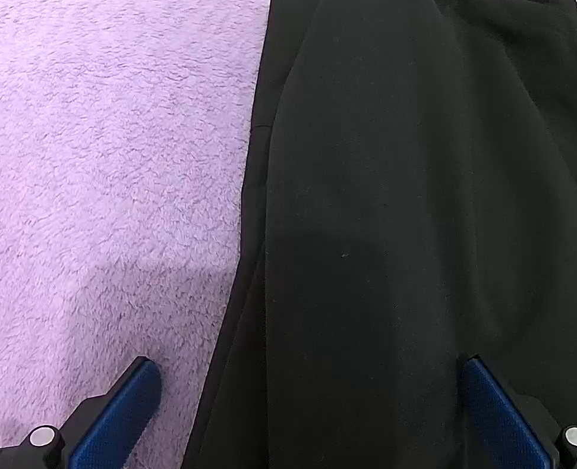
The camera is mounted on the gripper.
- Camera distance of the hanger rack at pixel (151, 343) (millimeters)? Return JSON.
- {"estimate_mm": null}
- I want to know how far point (191, 284) is from the camera. Give it in millimeters. Return JSON.
- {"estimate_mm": 139}
- Locate the fuzzy lilac fleece blanket and estimate the distance from the camera (millimeters). Return JSON.
- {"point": [46, 143], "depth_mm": 153}
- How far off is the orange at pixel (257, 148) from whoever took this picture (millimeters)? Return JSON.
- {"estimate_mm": null}
